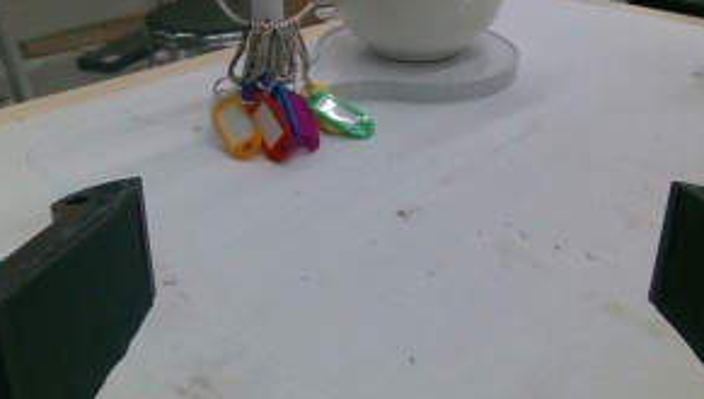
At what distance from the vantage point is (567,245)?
25.2 centimetres

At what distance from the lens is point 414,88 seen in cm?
37.8

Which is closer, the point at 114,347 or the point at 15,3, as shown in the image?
the point at 114,347

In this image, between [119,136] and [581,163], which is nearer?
[581,163]

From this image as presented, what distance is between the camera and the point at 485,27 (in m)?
0.40

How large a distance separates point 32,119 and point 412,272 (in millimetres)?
285

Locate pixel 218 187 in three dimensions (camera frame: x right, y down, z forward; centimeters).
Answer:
(-7.4, -0.7, 29.0)

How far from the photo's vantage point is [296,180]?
0.30 m

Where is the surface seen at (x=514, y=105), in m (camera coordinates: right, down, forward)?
(0.119, -0.069, 0.383)

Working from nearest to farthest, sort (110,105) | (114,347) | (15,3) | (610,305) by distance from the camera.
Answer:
(114,347)
(610,305)
(110,105)
(15,3)

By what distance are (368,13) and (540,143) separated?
15.3cm

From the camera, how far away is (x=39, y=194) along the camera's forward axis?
11.12 inches

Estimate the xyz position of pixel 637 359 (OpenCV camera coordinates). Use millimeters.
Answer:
(107, 60, 200)

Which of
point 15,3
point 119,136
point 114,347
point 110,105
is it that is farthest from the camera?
point 15,3

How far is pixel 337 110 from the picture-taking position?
34.3 cm

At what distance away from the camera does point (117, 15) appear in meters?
1.79

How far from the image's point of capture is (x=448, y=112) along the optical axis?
1.217 feet

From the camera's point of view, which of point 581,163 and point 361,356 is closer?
point 361,356

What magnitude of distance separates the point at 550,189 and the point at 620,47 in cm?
28.7

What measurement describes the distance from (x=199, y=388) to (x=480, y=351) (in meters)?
0.10

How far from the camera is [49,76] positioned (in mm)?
2032

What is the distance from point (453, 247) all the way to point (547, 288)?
0.04 meters

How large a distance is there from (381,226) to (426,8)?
0.18 meters
